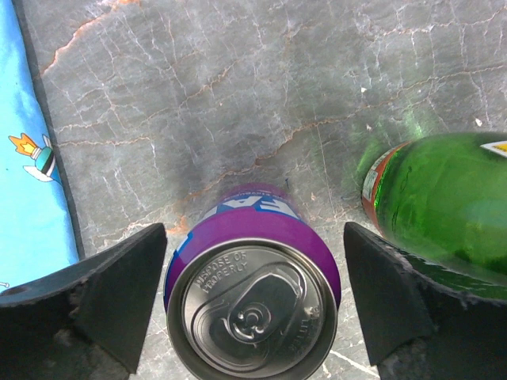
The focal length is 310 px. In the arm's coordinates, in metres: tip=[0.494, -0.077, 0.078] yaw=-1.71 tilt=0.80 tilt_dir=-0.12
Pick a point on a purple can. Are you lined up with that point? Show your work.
Purple can: at (252, 273)
Spot straight below the gripper: (253, 229)
Error right in the image: about 0.001 m
Error up in the image: about -0.003 m
Image right, in the arm's axes = (cos(yaw), sin(yaw)) = (cos(-1.71), sin(-1.71)) = (-0.139, -0.990)
Image up, in the arm's axes = (-sin(yaw), cos(yaw)) = (0.990, -0.139)
Move = error right * image right + error up * image up = 0.001 * (-0.139, -0.990) + (-0.003) * (0.990, -0.139) = (-0.003, -0.001) m
New position = tip + move = (0.494, -0.077) + (-0.003, -0.001) = (0.491, -0.078) m
Distance to move = sqrt((-0.003)^2 + (-0.001)^2) = 0.003 m
Lined up (within 0.02 m)? 0.003 < 0.02, so yes
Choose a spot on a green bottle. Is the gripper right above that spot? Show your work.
Green bottle: at (444, 201)
Spot straight below the gripper: (253, 229)
Error right in the image: about 0.073 m
Error up in the image: about 0.016 m
Image right, in the arm's axes = (cos(yaw), sin(yaw)) = (cos(-1.71), sin(-1.71)) = (-0.139, -0.990)
Image up, in the arm's axes = (-sin(yaw), cos(yaw)) = (0.990, -0.139)
Move = error right * image right + error up * image up = 0.073 * (-0.139, -0.990) + 0.016 * (0.990, -0.139) = (0.006, -0.074) m
New position = tip + move = (0.494, -0.077) + (0.006, -0.074) = (0.500, -0.151) m
Distance to move = sqrt(0.006^2 + (-0.074)^2) = 0.074 m
Lined up (within 0.02 m)? 0.074 >= 0.02, so no
